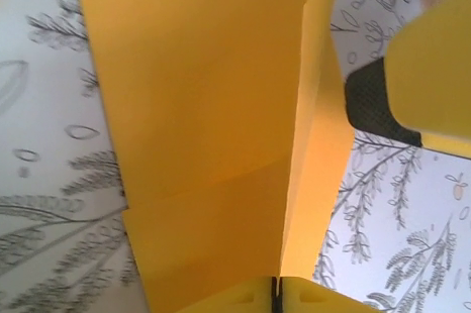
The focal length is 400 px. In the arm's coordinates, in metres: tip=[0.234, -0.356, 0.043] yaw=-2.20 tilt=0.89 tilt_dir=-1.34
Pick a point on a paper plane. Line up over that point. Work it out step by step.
Paper plane: at (205, 81)
Where the gripper would land: (226, 285)
Gap right in the picture ≈ -0.006 m
Gap up in the picture ≈ 0.060 m
Picture right, in the arm's axes = (cos(yaw), sin(yaw)) = (cos(-2.20), sin(-2.20)) = (-0.589, -0.808)
Picture up, in the arm's axes = (-sin(yaw), cos(yaw)) = (0.808, -0.589)
Move = gap right × picture right + gap up × picture up = -0.006 × (-0.589, -0.808) + 0.060 × (0.808, -0.589) = (0.052, -0.030) m
New position = tip + move = (0.234, -0.356) + (0.052, -0.030) = (0.286, -0.386) m
Distance to move = √(0.052² + (-0.030)²) = 0.060 m
Lined up already (within 0.02 m)? 0.060 ≥ 0.02, so no
